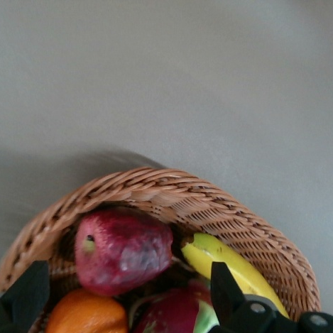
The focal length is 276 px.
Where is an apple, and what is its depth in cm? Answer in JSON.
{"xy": [122, 249], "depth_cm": 20.6}
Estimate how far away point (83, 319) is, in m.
0.214
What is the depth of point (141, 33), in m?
0.254
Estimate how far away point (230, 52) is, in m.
0.284
